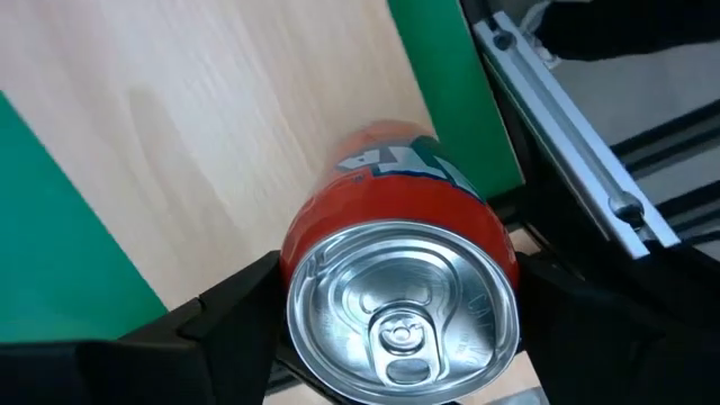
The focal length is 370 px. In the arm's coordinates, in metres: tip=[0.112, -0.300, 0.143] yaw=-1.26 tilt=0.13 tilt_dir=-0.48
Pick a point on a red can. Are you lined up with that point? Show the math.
Red can: pixel (387, 214)
Where the gripper would land: (396, 270)
Gap right in the picture ≈ -0.007 m
Gap up in the picture ≈ 0.025 m
Picture right, in the arm's axes = (cos(yaw), sin(yaw)) = (cos(-1.26), sin(-1.26)) = (0.306, -0.952)
Picture up, in the arm's axes = (-sin(yaw), cos(yaw)) = (0.952, 0.306)
Move = gap right * picture right + gap up * picture up = -0.007 * (0.306, -0.952) + 0.025 * (0.952, 0.306) = (0.022, 0.014) m
Goal = tip + move = (0.112, -0.300) + (0.022, 0.014) = (0.134, -0.286) m
Distance to move = sqrt(0.022^2 + 0.014^2) = 0.026 m
Lined up (within 0.02 m)? 0.026 >= 0.02, so no
